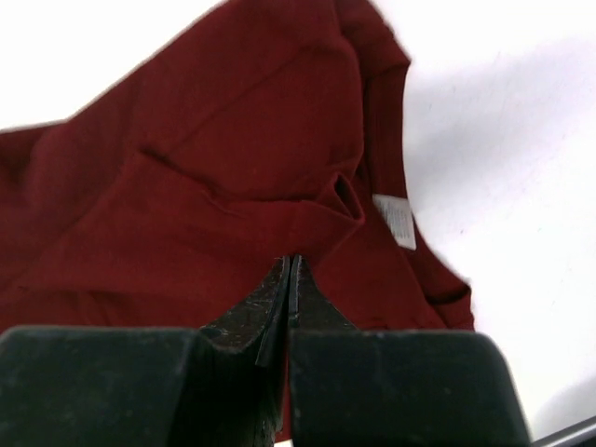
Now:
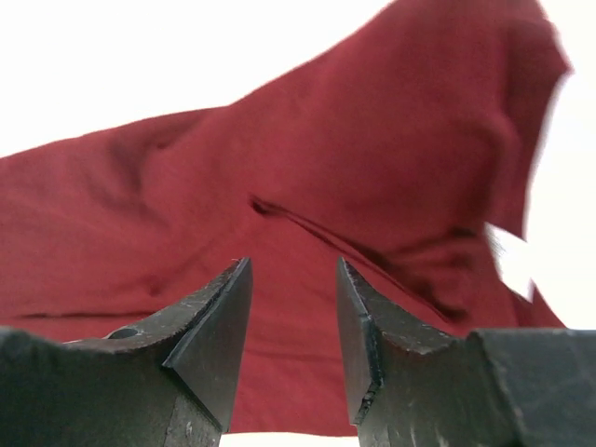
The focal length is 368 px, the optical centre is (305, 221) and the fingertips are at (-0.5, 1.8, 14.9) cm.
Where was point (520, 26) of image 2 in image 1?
[357, 22]
